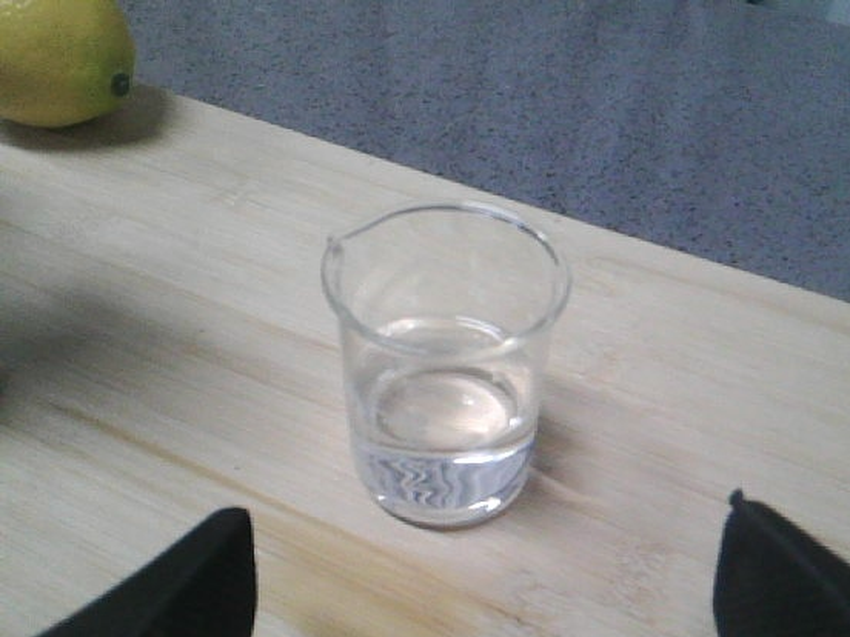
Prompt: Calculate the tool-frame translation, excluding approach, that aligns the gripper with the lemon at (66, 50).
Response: Left by 14.3 cm / up by 7.6 cm.

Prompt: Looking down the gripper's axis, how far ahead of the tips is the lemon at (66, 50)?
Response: About 17.8 cm.

